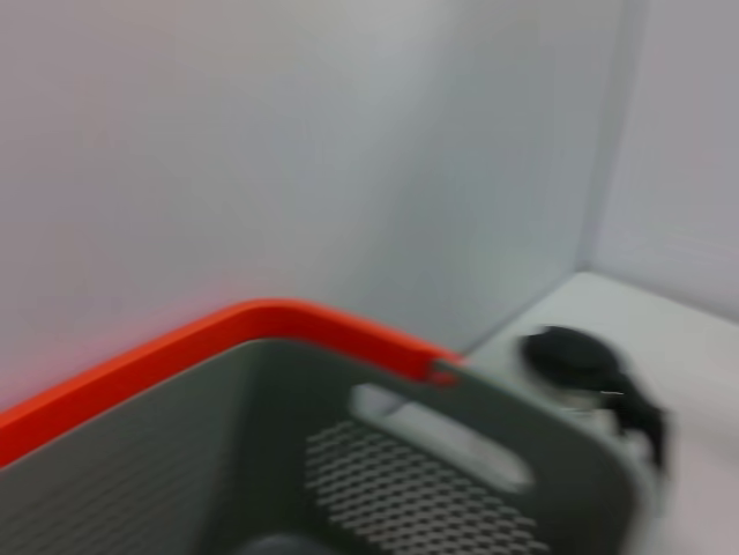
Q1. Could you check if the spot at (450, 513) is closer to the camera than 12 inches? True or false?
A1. false

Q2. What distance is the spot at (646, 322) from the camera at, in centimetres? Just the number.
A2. 81.4

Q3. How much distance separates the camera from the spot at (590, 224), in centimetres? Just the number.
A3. 89.0

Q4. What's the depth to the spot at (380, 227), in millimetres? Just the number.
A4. 525

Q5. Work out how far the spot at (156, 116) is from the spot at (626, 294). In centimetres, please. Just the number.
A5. 68.3

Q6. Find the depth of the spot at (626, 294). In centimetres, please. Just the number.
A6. 87.0

